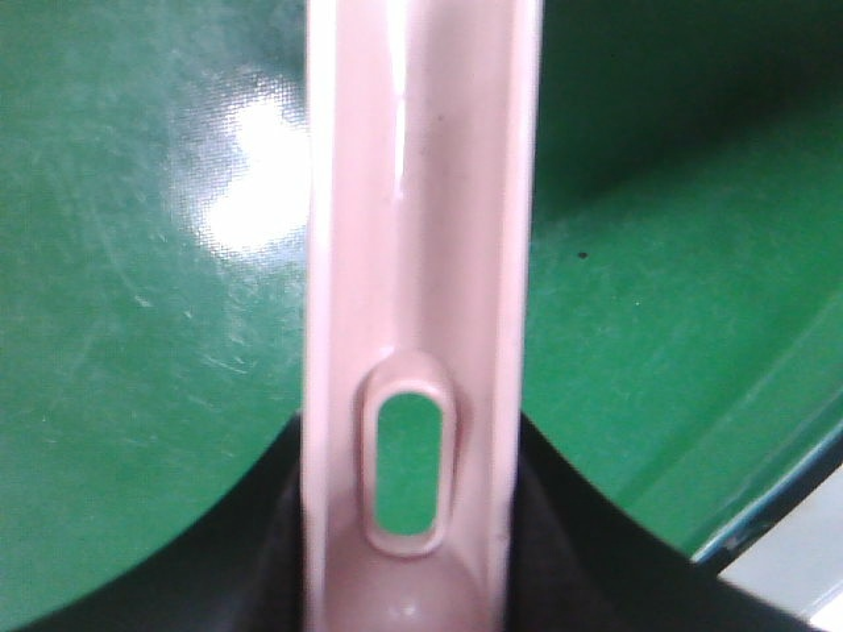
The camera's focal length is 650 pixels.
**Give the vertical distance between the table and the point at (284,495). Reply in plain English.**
Its height is 11.4 cm.

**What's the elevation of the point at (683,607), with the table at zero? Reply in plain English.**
It's 13.4 cm up.

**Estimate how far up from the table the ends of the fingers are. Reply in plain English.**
The drop is 8.2 cm.

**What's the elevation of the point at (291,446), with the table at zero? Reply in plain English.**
It's 10.1 cm up.

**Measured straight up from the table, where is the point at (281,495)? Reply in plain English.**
It's 11.4 cm up.

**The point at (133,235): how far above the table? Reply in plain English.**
Its height is 0.0 cm.

